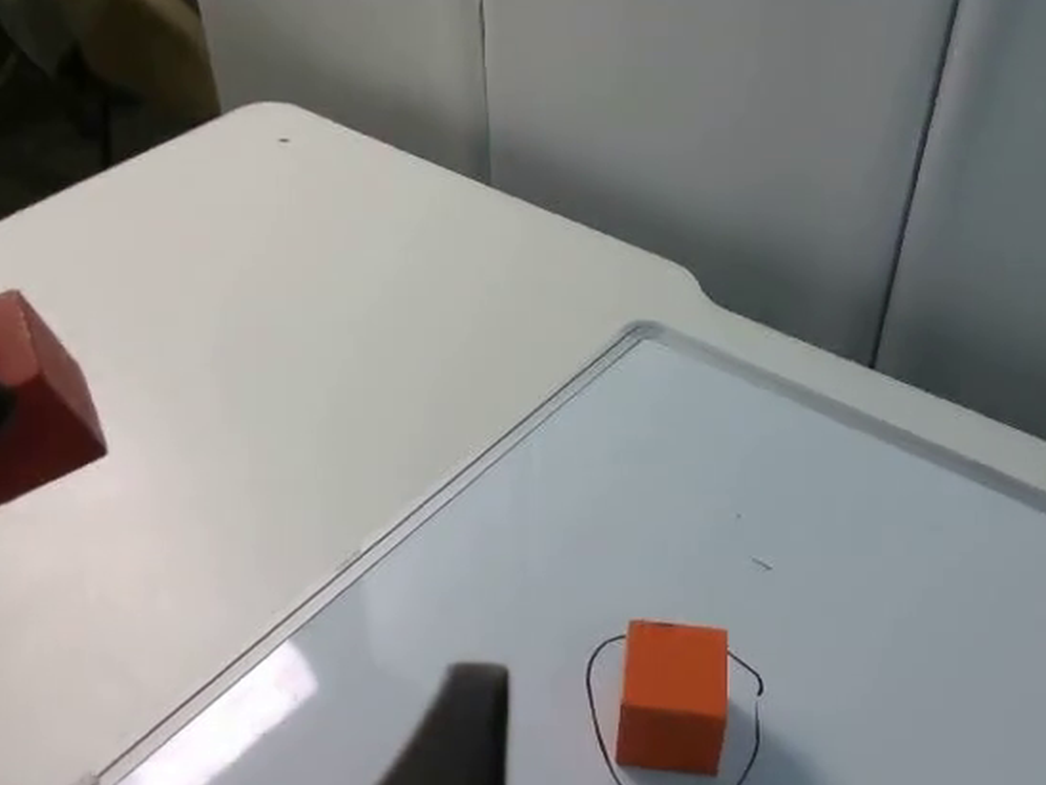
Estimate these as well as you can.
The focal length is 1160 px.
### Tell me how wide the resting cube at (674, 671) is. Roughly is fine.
5 centimeters

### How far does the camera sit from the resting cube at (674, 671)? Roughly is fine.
54 centimeters

